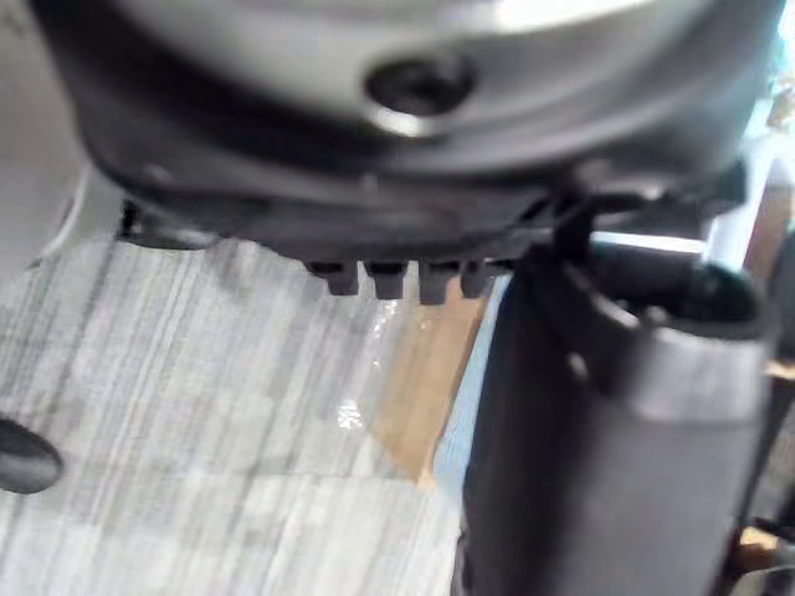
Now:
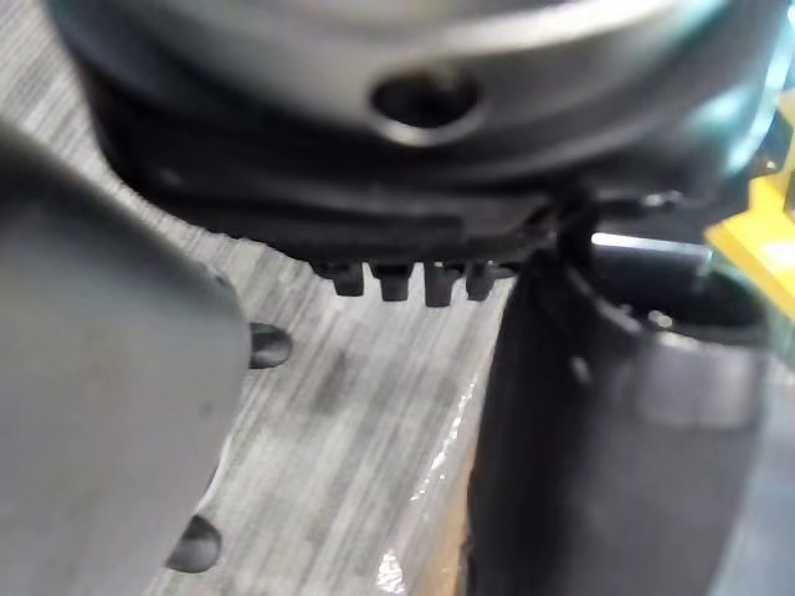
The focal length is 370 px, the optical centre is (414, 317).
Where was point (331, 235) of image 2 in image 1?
on the gripper
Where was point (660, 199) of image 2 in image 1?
moved
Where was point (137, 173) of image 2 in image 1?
on the gripper
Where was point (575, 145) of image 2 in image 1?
moved
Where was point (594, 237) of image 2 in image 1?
moved
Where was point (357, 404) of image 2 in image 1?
hidden
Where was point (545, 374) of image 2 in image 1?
on the gripper
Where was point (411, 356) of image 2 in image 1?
hidden
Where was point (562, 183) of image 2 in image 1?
on the gripper
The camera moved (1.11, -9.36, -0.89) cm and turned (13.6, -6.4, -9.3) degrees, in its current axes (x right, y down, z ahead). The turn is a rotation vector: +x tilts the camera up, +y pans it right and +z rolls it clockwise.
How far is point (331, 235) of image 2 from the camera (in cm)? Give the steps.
Same point in image 1: it moves with the camera, so can't triangulate
Depth by eye ≈ 6.1 cm
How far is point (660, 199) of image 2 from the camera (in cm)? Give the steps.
Same point in image 1: it moved, so can't triangulate
Depth by eye ≈ 5.3 cm
